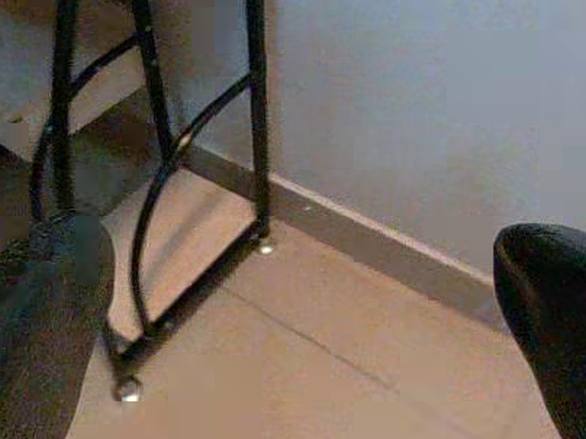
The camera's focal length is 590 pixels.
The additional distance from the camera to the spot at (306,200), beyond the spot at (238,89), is 262 millimetres.
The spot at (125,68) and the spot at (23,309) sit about 878 millimetres from each other.
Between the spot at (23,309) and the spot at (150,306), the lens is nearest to the spot at (23,309).
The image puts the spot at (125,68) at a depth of 880 millimetres.
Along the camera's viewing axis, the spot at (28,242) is 78 millimetres out.
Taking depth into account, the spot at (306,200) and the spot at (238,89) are 316 millimetres apart.
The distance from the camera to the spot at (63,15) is 574 millimetres.
